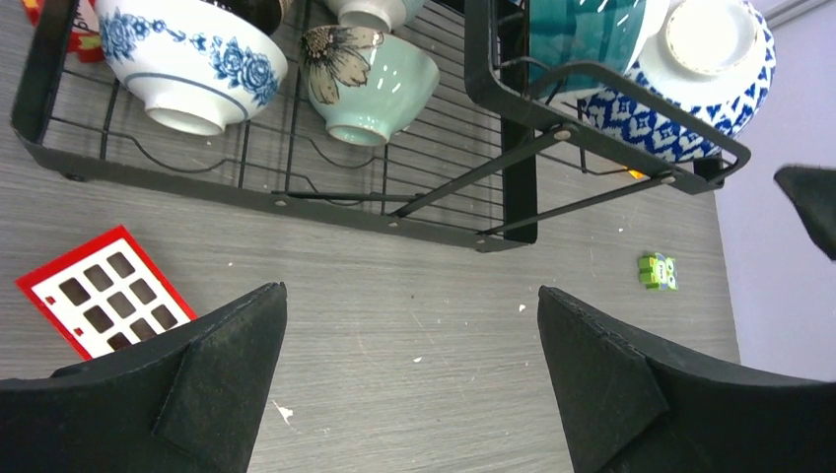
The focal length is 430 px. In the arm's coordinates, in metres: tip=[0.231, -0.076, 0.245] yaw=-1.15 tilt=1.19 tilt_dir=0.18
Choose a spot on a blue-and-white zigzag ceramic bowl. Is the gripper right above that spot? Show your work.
Blue-and-white zigzag ceramic bowl: at (619, 115)
Spot straight below the gripper: (263, 322)
Error right in the image ≈ 0.159 m
Error up in the image ≈ 0.123 m
Image right, in the arm's axes = (cos(yaw), sin(yaw)) = (cos(-1.15), sin(-1.15)) = (0.408, -0.913)
Image up, in the arm's axes = (-sin(yaw), cos(yaw)) = (0.913, 0.408)
Move = error right × image right + error up × image up = 0.159 × (0.408, -0.913) + 0.123 × (0.913, 0.408) = (0.177, -0.095) m
New position = tip + move = (0.231, -0.076) + (0.177, -0.095) = (0.408, -0.171) m
Distance to move = √(0.177² + (-0.095)²) = 0.201 m
Lined up (within 0.02 m)? 0.201 ≥ 0.02, so no
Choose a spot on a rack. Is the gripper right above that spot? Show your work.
Rack: at (85, 122)
Spot straight below the gripper: (263, 322)
Error right in the image ≈ -0.137 m
Error up in the image ≈ 0.135 m
Image right, in the arm's axes = (cos(yaw), sin(yaw)) = (cos(-1.15), sin(-1.15)) = (0.408, -0.913)
Image up, in the arm's axes = (-sin(yaw), cos(yaw)) = (0.913, 0.408)
Move = error right × image right + error up × image up = -0.137 × (0.408, -0.913) + 0.135 × (0.913, 0.408) = (0.067, 0.180) m
New position = tip + move = (0.231, -0.076) + (0.067, 0.180) = (0.298, 0.104) m
Distance to move = √(0.067² + 0.180²) = 0.192 m
Lined up (within 0.02 m)? 0.192 ≥ 0.02, so no
